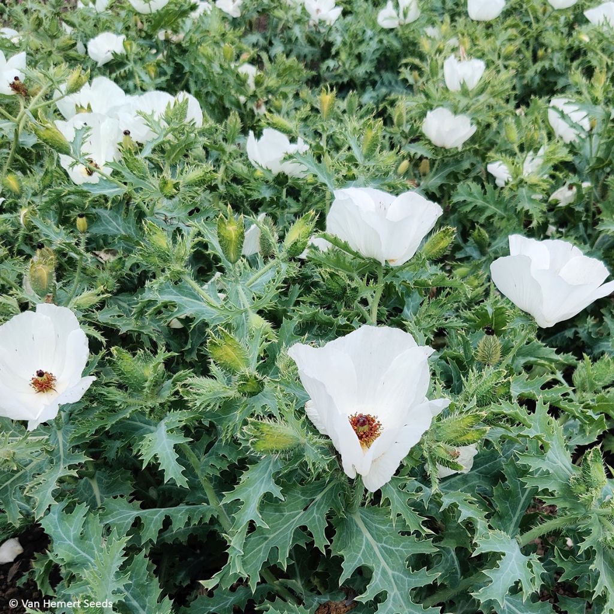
| the green seed pod at column 231, row 235 grip opening | 1.7 cm |
| direct distance the white flower at column 369, row 397–the green seed pod at column 231, row 235 | 13.3 cm |
| depth of the white flower at column 369, row 397 | 49.7 cm |
| the white flower at column 369, row 397 width across | 7.9 cm |
| the green seed pod at column 231, row 235 tip-to-tip length | 3.5 cm |
| estimated depth of the green seed pod at column 231, row 235 | 54.8 cm |
